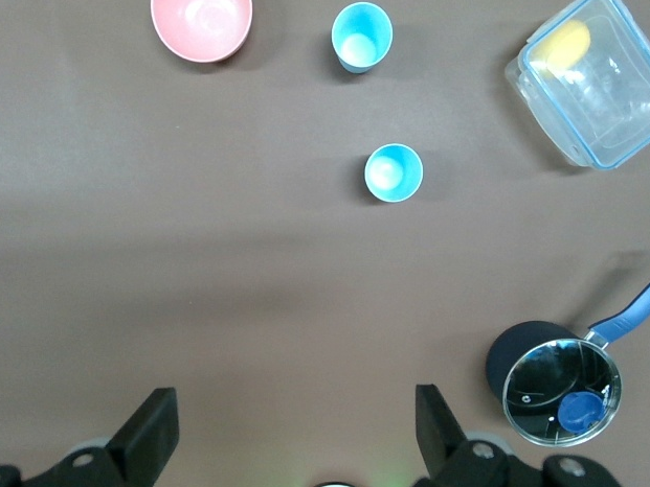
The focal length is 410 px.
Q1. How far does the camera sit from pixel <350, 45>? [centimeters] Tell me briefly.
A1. The depth of pixel <350, 45> is 57.5 centimeters.

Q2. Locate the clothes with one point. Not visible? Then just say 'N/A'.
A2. N/A

